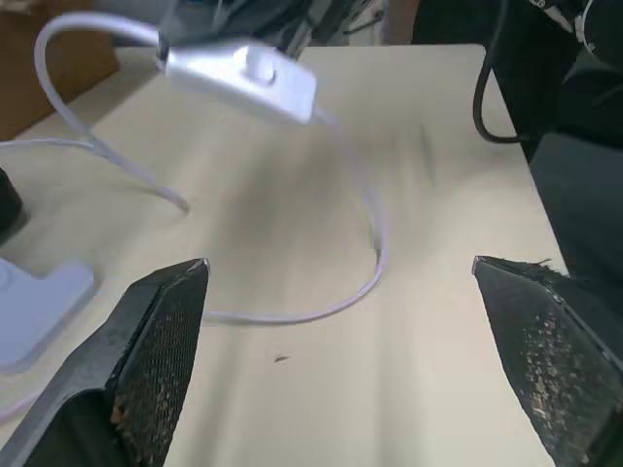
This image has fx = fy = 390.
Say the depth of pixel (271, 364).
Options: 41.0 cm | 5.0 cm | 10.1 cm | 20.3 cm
20.3 cm

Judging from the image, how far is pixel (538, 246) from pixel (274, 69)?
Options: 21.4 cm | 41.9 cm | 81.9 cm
21.4 cm

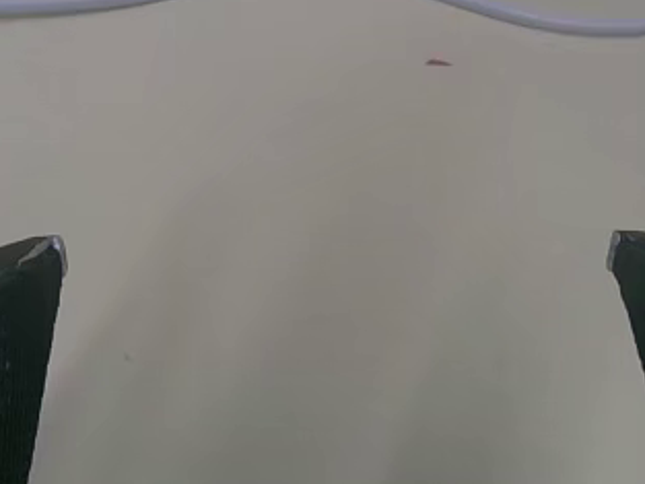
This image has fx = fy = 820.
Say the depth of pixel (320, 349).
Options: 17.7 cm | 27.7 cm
17.7 cm

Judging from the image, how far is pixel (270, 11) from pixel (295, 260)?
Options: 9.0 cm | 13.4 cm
9.0 cm

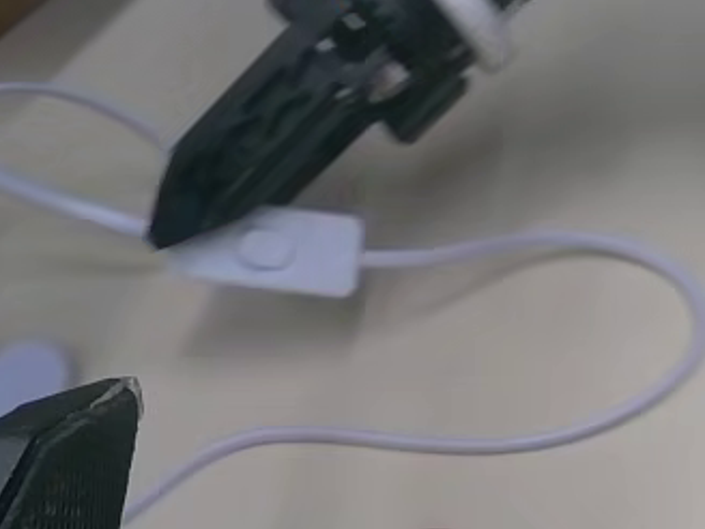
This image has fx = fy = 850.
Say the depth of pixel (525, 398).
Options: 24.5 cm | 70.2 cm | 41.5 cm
24.5 cm

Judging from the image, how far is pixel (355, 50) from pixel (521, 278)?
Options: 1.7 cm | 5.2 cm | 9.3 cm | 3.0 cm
9.3 cm

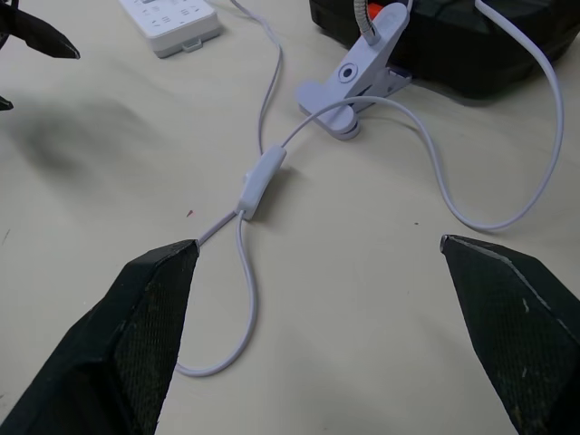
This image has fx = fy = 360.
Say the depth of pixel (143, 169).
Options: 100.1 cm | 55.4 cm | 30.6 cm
30.6 cm

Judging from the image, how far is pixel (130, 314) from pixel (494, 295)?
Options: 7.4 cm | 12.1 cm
7.4 cm

